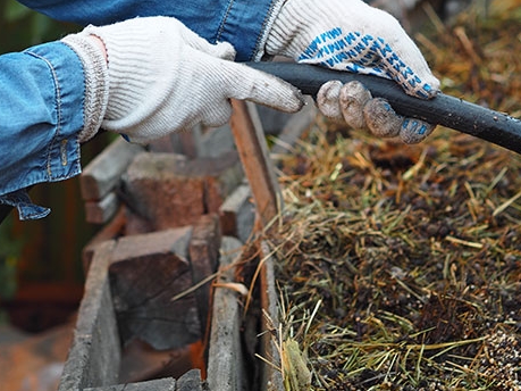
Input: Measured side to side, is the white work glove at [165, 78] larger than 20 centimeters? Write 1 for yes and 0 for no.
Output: 0
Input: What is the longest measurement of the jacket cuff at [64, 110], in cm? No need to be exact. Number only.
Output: 11
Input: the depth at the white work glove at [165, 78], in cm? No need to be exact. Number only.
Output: 120
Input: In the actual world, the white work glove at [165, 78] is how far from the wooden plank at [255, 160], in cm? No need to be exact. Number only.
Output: 32
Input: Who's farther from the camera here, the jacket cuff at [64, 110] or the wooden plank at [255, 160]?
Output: wooden plank
